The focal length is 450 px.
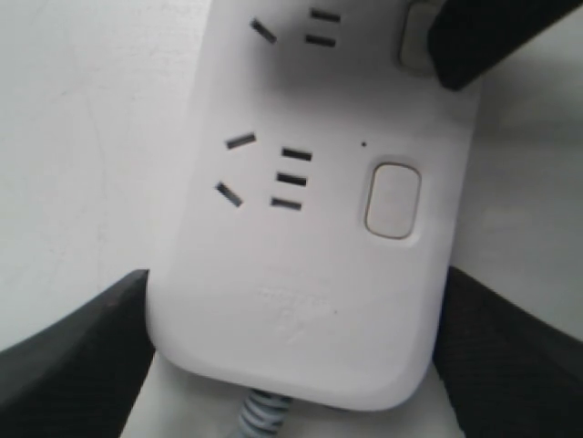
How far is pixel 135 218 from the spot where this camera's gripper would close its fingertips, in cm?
5.9

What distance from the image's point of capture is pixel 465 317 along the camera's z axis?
0.10 meters

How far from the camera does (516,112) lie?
0.14 meters

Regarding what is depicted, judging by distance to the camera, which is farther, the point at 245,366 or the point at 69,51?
the point at 69,51

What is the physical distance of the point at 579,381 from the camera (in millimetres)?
64

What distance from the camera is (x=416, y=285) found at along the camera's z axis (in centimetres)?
11.0

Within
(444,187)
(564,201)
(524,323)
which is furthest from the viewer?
(564,201)

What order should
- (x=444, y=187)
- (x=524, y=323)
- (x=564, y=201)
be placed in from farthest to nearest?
(x=564, y=201) > (x=444, y=187) > (x=524, y=323)

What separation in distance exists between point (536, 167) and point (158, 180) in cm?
11.5

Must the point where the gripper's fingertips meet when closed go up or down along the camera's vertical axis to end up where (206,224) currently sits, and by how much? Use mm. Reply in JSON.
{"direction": "up", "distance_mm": 25}

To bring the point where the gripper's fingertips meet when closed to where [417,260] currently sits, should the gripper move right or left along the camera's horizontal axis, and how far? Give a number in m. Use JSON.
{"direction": "right", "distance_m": 0.029}

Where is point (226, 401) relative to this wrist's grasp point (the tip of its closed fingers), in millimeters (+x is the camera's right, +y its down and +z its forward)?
(-20, 28, 14)

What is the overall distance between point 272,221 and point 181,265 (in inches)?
1.02

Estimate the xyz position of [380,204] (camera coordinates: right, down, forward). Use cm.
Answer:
(2.2, 0.2, 11.1)

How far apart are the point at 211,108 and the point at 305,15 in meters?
0.03

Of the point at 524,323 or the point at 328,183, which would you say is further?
the point at 328,183

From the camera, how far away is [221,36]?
11.8 cm

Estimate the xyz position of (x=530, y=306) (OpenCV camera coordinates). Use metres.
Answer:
(0.070, 0.031, 0.132)

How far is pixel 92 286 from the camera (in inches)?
5.44

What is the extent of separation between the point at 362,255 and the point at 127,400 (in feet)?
0.21

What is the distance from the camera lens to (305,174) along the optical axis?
0.367ft

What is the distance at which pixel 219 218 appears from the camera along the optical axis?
0.11m

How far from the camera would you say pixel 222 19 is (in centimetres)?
11.8

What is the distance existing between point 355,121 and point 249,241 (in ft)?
0.13

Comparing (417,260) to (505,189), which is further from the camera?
(505,189)

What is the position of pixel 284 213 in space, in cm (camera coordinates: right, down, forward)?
(-0.1, 0.4, 11.1)

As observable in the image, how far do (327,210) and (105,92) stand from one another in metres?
0.08
